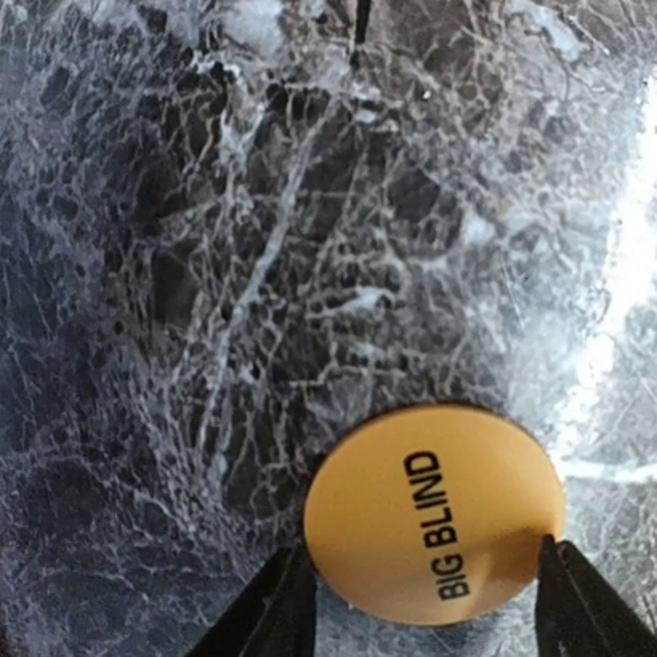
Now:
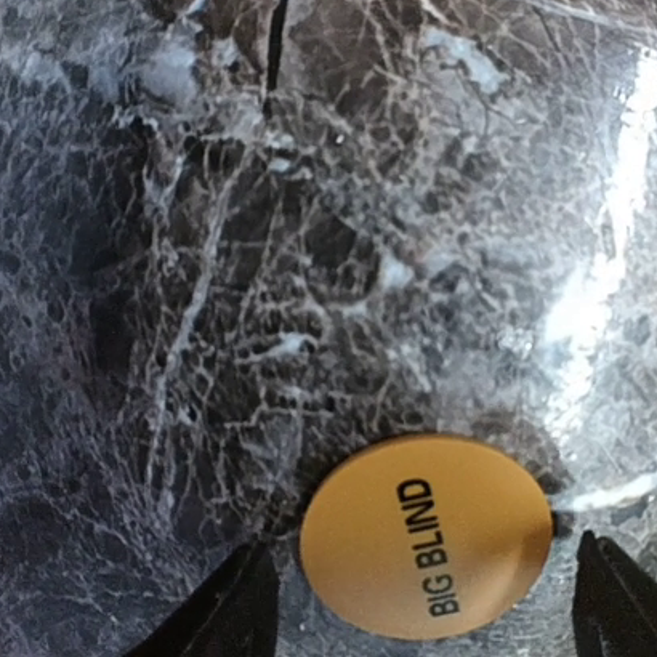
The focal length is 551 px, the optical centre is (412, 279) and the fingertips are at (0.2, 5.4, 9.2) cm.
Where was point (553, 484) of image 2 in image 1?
[617, 454]
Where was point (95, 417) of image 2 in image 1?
[147, 374]
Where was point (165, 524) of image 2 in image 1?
[214, 492]
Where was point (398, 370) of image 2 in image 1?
[474, 329]
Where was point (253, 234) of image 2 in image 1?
[335, 184]
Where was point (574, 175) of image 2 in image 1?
[647, 144]
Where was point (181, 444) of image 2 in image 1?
[240, 404]
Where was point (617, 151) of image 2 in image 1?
out of view
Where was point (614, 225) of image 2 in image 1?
out of view
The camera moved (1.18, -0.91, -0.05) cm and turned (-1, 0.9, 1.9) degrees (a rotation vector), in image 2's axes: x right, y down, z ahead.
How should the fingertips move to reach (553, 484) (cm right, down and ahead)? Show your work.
Match in image 1: (617, 454)
Lens distortion: too large to triangulate
Depth ≈ 9.9 cm
Right of the camera ≈ 2.7 cm
Down from the camera ≈ 4.0 cm
From the fingertips = (right, down, depth) − fingertips = (2.7, 4.0, 9.9) − (0.2, 5.4, 9.2) = (2.5, -1.4, 0.7) cm
Between the fingers? maybe
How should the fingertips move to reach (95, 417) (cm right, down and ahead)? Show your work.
Match in image 1: (147, 374)
Lens distortion: too large to triangulate
Depth ≈ 9.1 cm
Right of the camera ≈ -6.0 cm
Down from the camera ≈ 2.6 cm
From the fingertips = (right, down, depth) − fingertips = (-6.0, 2.6, 9.1) − (0.2, 5.4, 9.2) = (-6.2, -2.8, -0.1) cm
Between the fingers? no
